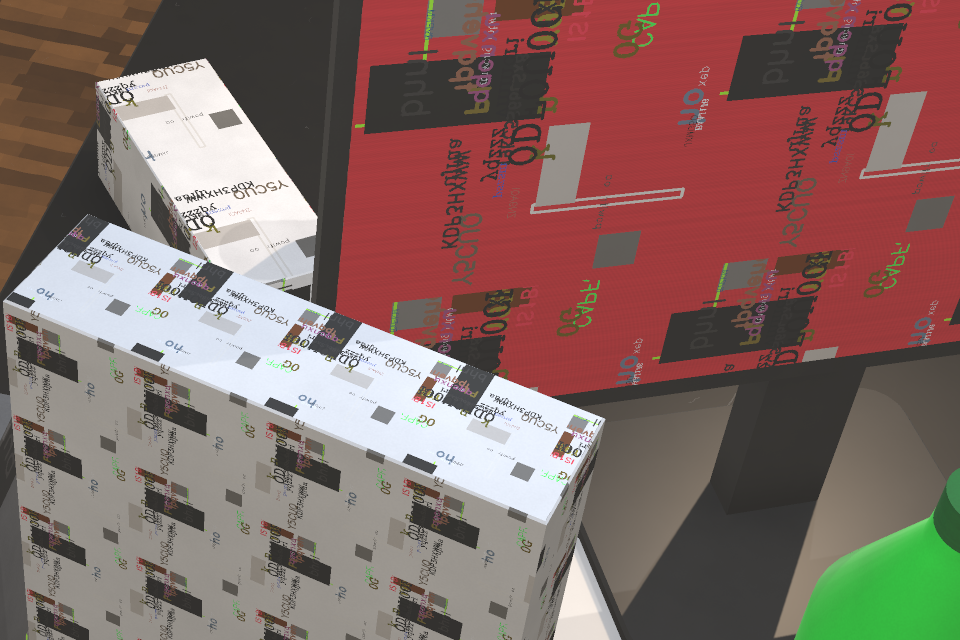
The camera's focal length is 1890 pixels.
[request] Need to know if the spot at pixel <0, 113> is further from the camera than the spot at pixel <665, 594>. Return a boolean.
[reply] True
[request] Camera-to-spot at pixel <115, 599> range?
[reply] About 0.731 metres from the camera.
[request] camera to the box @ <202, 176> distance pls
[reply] Roughly 1.084 metres.
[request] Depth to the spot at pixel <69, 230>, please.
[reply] The spot at pixel <69, 230> sits about 1.148 metres away.
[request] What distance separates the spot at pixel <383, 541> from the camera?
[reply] About 0.640 metres.
